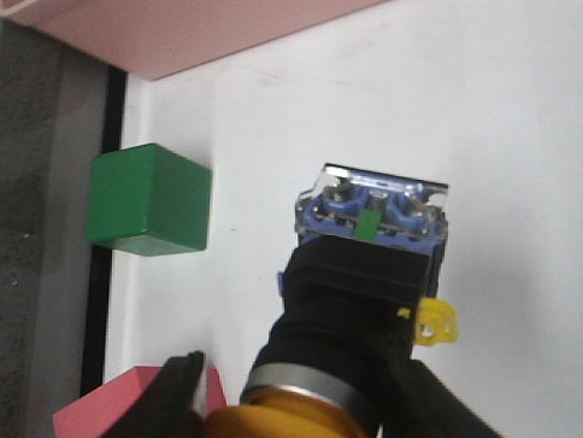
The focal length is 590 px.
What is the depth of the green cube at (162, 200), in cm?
31.2
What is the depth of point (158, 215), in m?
0.304
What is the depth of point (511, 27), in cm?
26.8
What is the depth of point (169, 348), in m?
0.338
